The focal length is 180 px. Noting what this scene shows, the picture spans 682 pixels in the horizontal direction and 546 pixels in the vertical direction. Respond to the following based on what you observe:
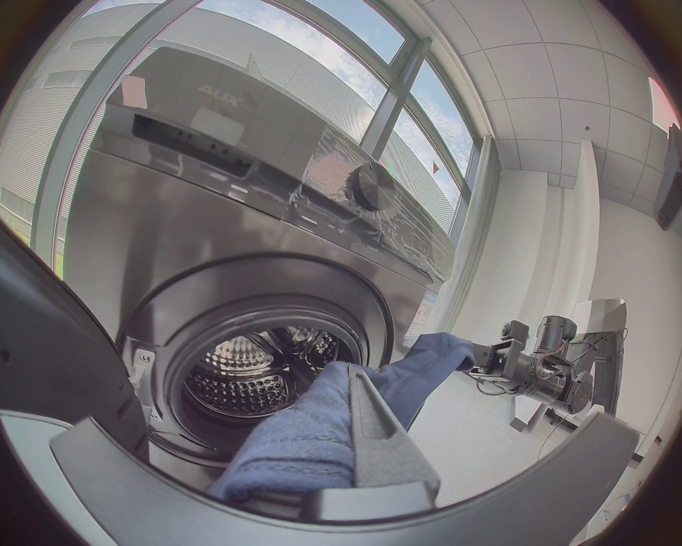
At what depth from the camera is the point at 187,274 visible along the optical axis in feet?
0.450

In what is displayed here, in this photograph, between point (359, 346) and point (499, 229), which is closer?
point (359, 346)

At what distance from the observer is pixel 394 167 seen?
1149mm

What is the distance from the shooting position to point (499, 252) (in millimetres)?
1838

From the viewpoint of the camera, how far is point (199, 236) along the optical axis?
13.3 centimetres

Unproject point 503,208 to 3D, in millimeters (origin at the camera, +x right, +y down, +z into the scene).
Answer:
(2145, -857, 1862)

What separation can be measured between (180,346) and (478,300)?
2572 mm

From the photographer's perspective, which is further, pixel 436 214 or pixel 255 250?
pixel 436 214

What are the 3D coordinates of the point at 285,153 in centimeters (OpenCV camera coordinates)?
(-4.9, -10.6, 14.3)

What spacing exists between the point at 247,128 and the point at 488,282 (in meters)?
2.583

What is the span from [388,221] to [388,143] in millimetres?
1159

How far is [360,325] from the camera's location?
0.940ft

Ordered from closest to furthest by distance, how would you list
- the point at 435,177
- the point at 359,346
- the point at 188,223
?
the point at 188,223
the point at 359,346
the point at 435,177

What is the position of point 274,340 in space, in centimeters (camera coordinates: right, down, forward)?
(-20.8, 21.1, 53.8)

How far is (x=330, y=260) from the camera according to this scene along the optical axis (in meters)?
0.211

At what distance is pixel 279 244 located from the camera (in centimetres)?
17.4

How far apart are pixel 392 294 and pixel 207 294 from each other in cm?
25.2

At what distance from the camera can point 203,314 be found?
158mm

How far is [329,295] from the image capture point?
23.5cm

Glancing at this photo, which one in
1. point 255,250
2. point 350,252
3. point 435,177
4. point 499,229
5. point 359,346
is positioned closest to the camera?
point 255,250

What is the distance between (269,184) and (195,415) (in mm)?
365

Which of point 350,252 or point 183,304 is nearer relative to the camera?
point 183,304

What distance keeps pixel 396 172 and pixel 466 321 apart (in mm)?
1917
